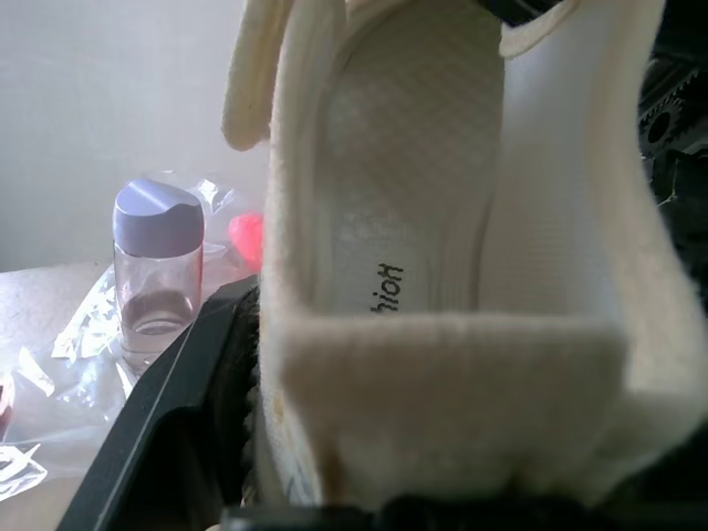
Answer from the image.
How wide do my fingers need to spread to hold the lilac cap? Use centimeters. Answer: 5.2
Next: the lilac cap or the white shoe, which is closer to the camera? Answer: white shoe
